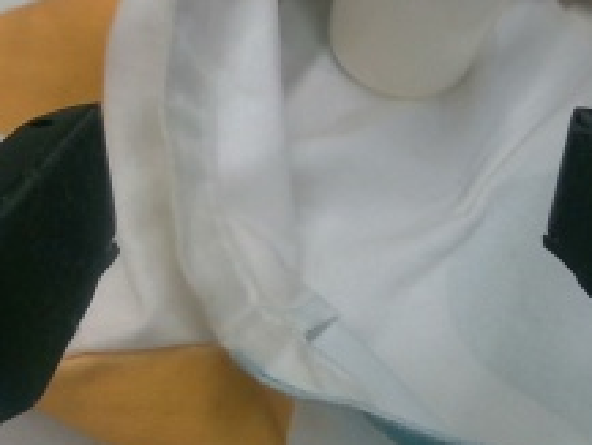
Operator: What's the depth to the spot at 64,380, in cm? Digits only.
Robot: 15.9
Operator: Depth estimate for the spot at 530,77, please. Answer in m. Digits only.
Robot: 0.260
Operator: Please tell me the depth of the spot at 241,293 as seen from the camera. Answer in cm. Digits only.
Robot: 16.3
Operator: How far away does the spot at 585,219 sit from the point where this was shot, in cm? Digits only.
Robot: 9.3
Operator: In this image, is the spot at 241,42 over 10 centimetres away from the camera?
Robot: yes
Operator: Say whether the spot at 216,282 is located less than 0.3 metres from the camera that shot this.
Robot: yes
